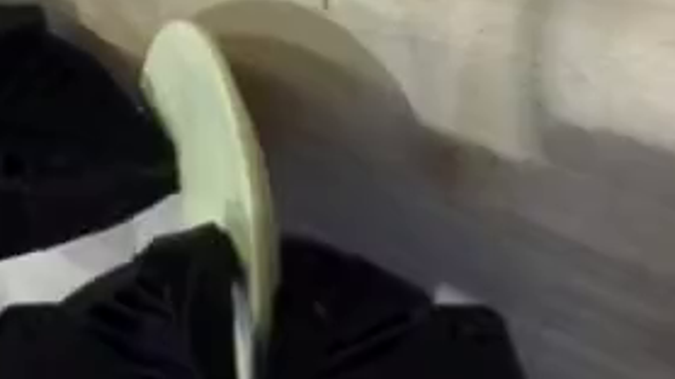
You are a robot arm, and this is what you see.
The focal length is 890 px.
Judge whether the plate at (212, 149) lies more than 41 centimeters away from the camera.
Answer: No.
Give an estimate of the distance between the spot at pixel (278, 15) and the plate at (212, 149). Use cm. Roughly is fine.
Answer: 4
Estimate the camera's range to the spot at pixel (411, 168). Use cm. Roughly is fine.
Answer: 21
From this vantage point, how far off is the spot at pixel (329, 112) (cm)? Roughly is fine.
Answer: 22
